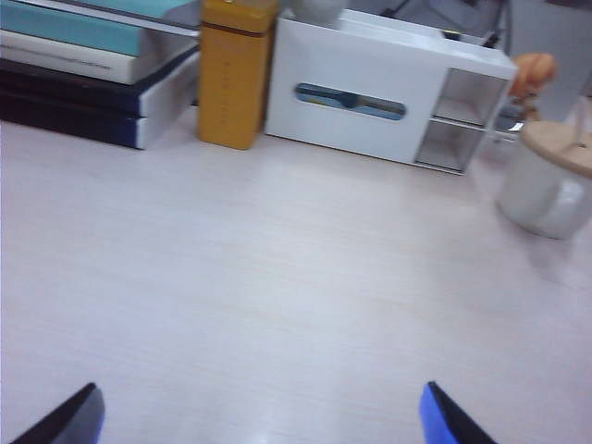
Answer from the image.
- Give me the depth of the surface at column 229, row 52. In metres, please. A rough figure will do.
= 0.38
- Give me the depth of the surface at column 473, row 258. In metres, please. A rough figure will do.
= 0.35
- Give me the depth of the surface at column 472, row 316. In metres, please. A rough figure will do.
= 0.30
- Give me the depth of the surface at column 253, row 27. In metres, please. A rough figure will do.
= 0.37
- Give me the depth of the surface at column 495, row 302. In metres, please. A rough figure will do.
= 0.31
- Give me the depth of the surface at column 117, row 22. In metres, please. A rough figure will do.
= 0.39
